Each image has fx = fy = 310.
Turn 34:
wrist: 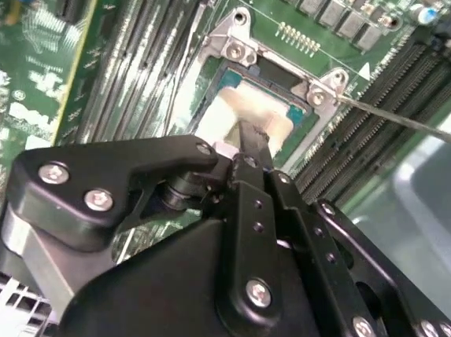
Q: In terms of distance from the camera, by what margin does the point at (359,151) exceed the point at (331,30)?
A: 36 millimeters
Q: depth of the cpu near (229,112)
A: 156 millimeters
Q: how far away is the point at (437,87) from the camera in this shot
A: 153 millimeters
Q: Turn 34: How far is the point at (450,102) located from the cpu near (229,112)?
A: 114 millimeters
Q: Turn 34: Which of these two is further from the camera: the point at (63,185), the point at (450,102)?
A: the point at (450,102)
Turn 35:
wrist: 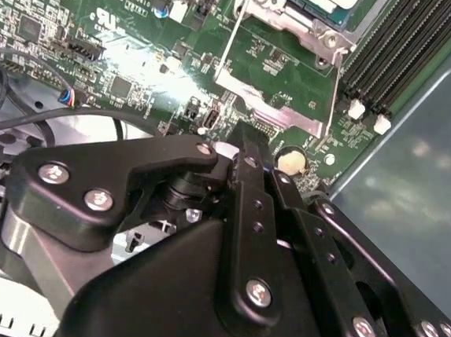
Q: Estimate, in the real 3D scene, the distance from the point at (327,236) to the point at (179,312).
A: 57 millimeters
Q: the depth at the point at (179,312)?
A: 61 millimeters
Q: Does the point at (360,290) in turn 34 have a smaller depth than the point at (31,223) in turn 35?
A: no
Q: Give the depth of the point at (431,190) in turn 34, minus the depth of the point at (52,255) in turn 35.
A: 93 millimeters
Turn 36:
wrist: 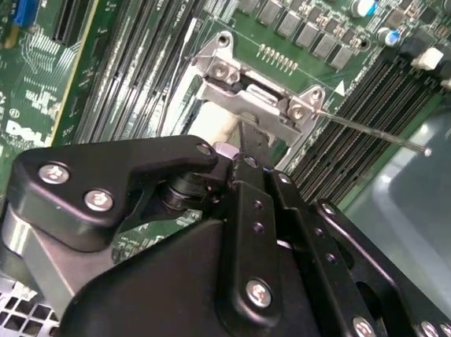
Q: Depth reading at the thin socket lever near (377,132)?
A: 175 millimeters
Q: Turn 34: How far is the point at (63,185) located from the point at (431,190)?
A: 169 millimeters
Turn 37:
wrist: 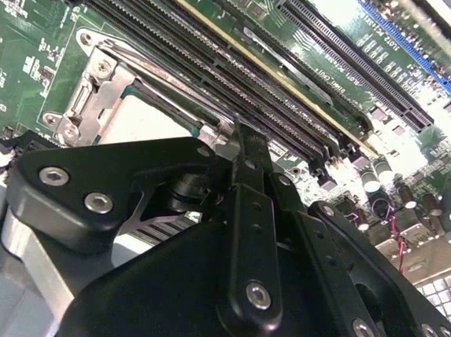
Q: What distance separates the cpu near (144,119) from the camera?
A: 158 millimeters
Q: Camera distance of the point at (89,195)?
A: 74 millimeters
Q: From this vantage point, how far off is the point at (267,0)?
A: 125 millimeters
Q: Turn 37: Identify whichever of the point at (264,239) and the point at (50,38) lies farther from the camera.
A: the point at (50,38)
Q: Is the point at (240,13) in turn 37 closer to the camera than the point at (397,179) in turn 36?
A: yes
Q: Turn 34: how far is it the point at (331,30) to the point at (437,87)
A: 63 millimeters
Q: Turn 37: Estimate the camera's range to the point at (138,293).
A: 62 millimeters
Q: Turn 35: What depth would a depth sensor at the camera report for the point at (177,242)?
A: 78 millimeters
